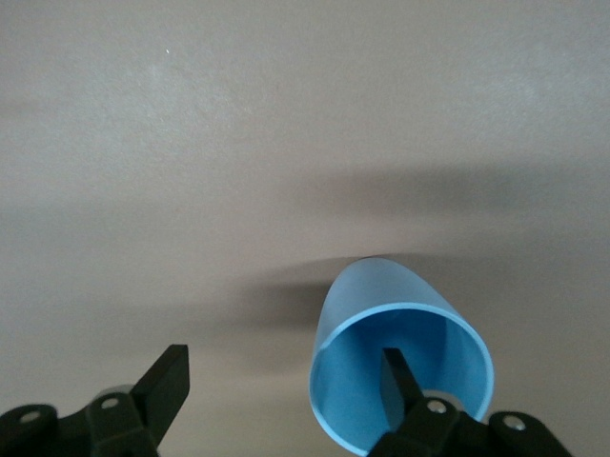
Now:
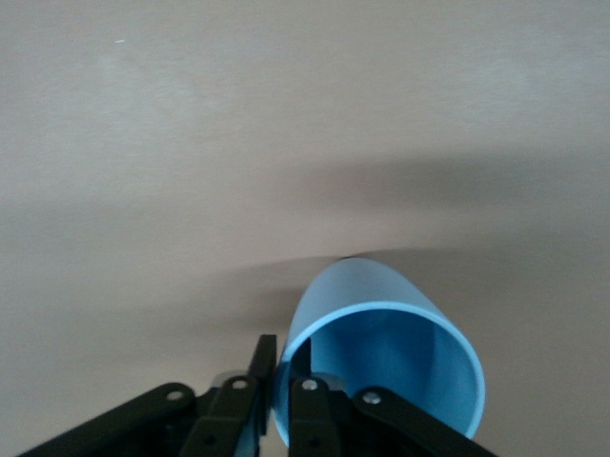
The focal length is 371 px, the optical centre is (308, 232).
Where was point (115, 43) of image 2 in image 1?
[163, 52]
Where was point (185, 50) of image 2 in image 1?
[226, 60]
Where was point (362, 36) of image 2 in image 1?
[387, 51]
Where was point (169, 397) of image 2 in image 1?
on the gripper
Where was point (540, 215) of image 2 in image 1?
[547, 217]
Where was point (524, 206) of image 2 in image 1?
[532, 208]
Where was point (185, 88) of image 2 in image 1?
[224, 94]
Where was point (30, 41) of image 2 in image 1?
[88, 50]
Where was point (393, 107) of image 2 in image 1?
[413, 115]
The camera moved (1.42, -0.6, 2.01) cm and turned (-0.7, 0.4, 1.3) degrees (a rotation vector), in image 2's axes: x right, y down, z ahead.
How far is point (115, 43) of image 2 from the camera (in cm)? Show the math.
In image 1: (163, 52)
Lens distortion: small
Without the rotation = (163, 52) rotated by (0.7, -0.4, -1.3) degrees = (155, 49)
Disparity in x = 155 − 115 = 40 px
Pixels from centre = 155 − 308 = -153 px
Depth = (focal length × move right − pixels from centre × move ahead) ÷ disparity = (371 × 1.42 − (-153) × 2.01) ÷ 40 = (526.82 − (-307.53)) ÷ 40 = 834.35 ÷ 40 = 20.9 cm
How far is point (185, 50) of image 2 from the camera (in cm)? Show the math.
In image 1: (226, 60)
Lens distortion: small
Without the rotation = (226, 60) rotated by (0.7, -0.4, -1.3) degrees = (219, 56)
Disparity in x = 219 − 185 = 34 px
Pixels from centre = 219 − 308 = -89 px
Depth = (focal length × move right − pixels from centre × move ahead) ÷ disparity = (371 × 1.42 − (-89) × 2.01) ÷ 34 = (526.82 − (-178.89)) ÷ 34 = 705.71 ÷ 34 = 20.8 cm
